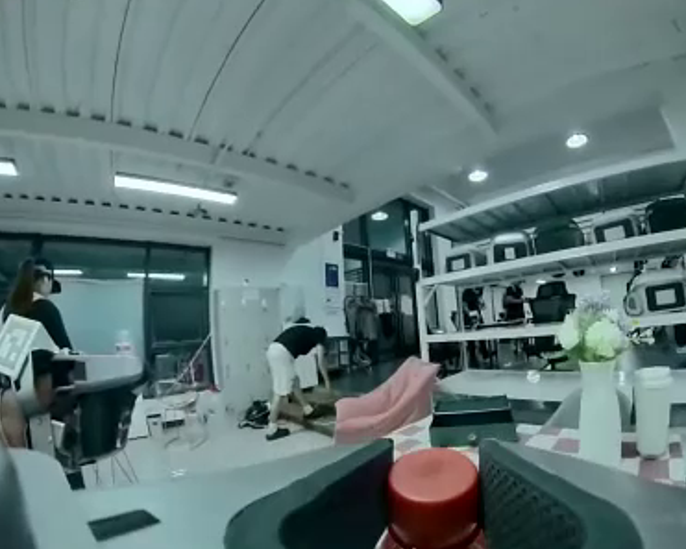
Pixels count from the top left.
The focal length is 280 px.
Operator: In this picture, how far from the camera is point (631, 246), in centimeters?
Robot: 91.9 centimeters.
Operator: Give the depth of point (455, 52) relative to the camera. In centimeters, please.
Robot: 159.9 centimeters.
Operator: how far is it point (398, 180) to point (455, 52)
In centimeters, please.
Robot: 162.0 centimeters.
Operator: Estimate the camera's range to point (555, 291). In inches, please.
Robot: 88.4 inches.
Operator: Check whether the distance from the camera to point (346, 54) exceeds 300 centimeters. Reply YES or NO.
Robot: NO.
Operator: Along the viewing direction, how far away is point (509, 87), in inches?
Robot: 70.6 inches.
